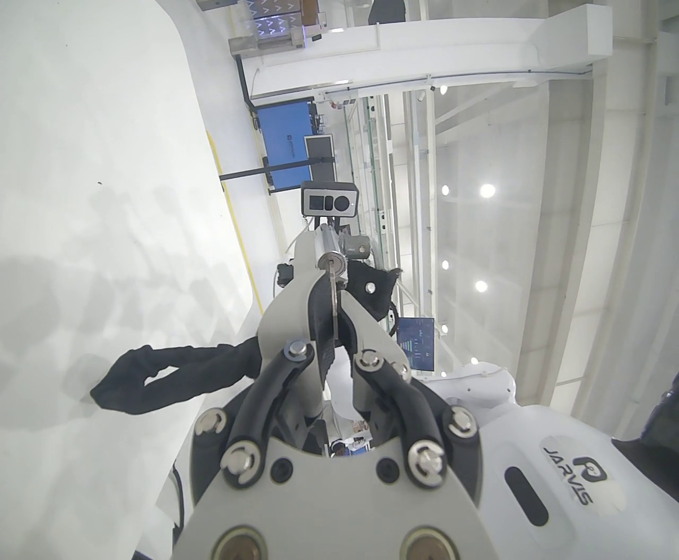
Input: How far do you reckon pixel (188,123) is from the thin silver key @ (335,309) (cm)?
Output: 52.3 centimetres
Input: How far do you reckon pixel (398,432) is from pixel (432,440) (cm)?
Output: 1.0 centimetres
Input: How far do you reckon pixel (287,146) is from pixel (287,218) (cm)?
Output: 109.9 centimetres
